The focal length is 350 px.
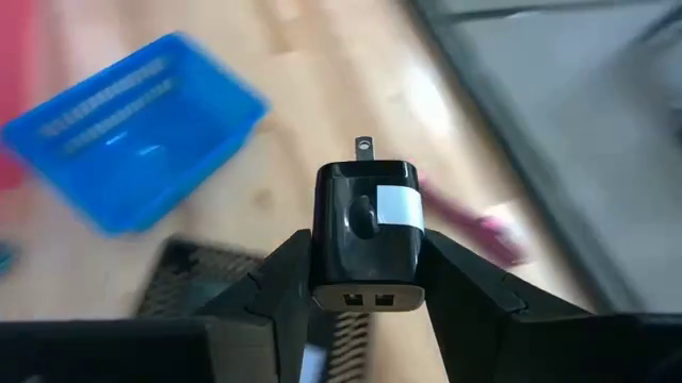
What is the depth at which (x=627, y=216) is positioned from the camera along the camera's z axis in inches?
64.34

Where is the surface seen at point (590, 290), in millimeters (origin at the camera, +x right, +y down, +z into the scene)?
(259, 106, 354)

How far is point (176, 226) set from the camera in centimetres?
29.0

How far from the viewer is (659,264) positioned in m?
1.55

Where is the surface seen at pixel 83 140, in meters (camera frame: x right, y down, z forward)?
(-0.213, -0.040, 0.286)

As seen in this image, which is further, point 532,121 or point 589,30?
point 589,30

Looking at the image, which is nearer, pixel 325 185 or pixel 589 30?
pixel 325 185

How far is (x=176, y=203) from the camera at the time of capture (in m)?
0.29

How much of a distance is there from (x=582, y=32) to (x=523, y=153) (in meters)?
2.42

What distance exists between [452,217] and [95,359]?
0.35 m

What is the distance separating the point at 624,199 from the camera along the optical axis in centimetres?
167.3

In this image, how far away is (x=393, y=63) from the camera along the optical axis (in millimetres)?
433

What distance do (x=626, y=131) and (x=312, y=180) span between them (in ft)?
7.36

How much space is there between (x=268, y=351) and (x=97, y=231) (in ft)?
0.94

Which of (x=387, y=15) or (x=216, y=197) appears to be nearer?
(x=216, y=197)

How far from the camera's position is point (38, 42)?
0.33 meters

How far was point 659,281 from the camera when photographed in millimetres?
1515

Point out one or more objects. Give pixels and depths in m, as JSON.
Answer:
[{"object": "black USB charger", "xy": [369, 236], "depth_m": 0.095}]
